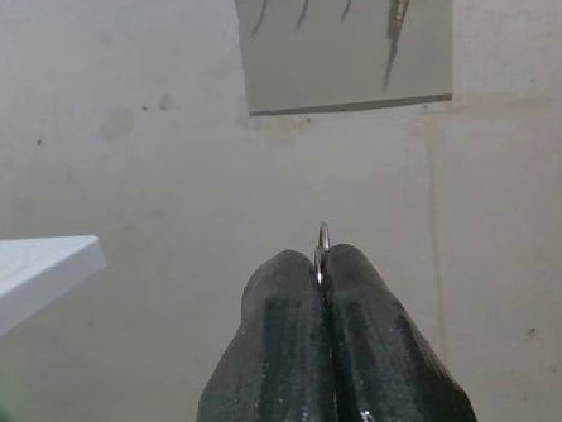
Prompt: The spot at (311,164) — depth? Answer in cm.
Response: I'd say 79.3 cm.

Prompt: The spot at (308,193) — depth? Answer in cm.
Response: I'd say 80.9 cm.

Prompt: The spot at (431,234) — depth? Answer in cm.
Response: I'd say 77.0 cm.

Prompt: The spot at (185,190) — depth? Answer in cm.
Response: I'd say 86.8 cm.

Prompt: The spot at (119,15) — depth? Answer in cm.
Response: I'd say 81.9 cm.

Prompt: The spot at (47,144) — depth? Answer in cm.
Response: I'd say 91.9 cm.

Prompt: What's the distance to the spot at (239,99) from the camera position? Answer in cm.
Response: Estimated at 79.5 cm.

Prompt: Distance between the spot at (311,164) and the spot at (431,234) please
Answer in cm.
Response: approx 20.8 cm

